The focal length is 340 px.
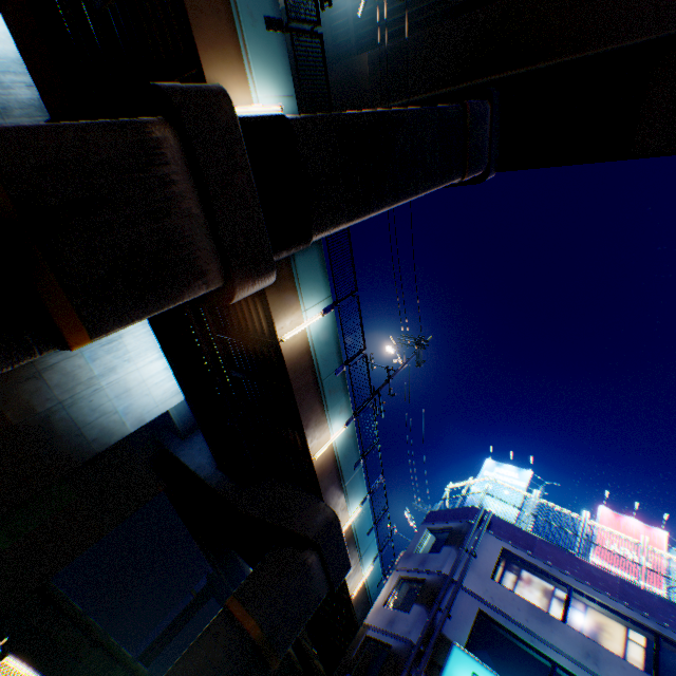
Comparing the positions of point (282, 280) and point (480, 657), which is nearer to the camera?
point (282, 280)

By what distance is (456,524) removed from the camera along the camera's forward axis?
57.3 ft

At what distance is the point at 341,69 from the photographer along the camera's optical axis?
20094mm

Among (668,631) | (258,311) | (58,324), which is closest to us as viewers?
(58,324)

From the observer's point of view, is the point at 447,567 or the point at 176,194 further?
the point at 447,567

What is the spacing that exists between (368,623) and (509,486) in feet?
32.7

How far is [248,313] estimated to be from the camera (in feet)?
36.2

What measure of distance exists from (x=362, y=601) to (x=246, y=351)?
16282 millimetres

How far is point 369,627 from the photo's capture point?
15.7 metres

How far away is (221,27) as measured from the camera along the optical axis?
7.13 metres

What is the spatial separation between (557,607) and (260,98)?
21070 mm

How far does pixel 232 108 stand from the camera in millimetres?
6824

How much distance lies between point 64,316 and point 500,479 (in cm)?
2255

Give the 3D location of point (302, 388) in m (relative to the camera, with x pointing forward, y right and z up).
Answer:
(11.38, -1.19, -1.69)

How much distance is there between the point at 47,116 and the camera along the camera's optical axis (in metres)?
11.7

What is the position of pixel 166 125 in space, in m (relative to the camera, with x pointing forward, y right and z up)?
(6.12, -3.11, 3.85)

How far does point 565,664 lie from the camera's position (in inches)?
478

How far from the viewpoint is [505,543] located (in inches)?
628

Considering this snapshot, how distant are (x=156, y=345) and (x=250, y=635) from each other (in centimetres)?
1205

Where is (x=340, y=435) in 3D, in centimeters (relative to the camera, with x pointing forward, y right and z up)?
(1366, 11, -395)

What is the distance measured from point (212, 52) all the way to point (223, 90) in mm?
1152

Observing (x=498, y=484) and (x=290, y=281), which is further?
(x=498, y=484)

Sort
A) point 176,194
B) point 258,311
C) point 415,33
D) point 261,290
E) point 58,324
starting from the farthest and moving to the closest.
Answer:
point 415,33 > point 258,311 > point 261,290 > point 176,194 > point 58,324
